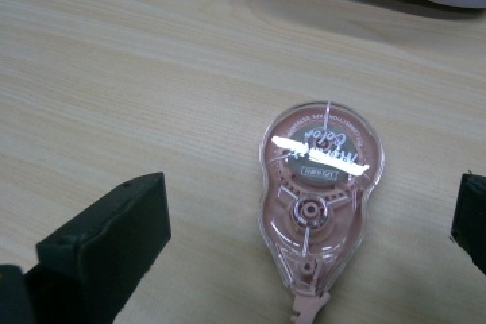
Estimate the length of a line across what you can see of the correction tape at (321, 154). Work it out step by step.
True span ≈ 7.7 cm
Edges: (284, 283), (337, 104)
Span in pixels = √((337 − 284)² + (283 − 104)²) = 187 px
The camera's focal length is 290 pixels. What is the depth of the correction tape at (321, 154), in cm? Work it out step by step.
Distance from the camera = focal length × true span ÷ span in pixels = 290 × 7.7 ÷ 187 = 11.9 cm
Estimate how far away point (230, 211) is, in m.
0.124
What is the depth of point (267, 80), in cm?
16.1
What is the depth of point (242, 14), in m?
0.192
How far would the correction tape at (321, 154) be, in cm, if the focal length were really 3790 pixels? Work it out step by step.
Distance from the camera = focal length × true span ÷ span in pixels = 3790 × 7.7 ÷ 187 = 156.1 cm
